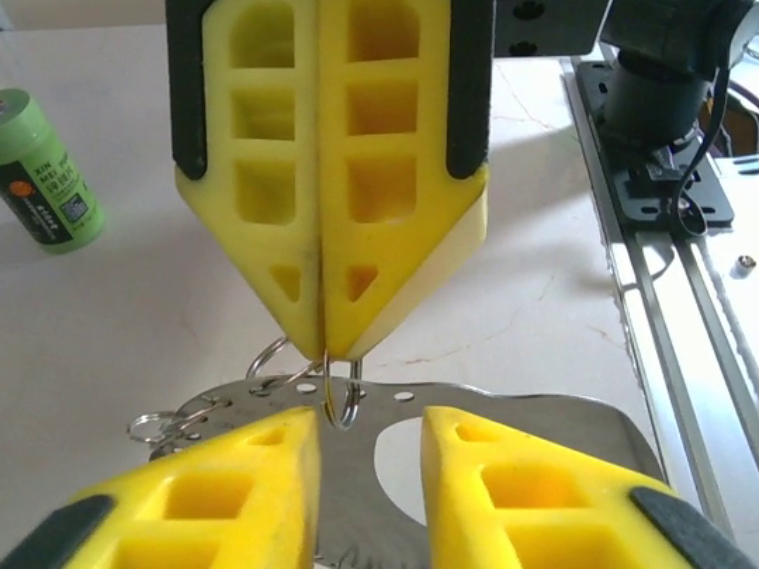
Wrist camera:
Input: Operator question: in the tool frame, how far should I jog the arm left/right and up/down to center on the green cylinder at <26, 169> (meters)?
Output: 0.213 meters left; 0.042 meters down
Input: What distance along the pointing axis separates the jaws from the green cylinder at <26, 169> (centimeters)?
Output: 25.6 centimeters
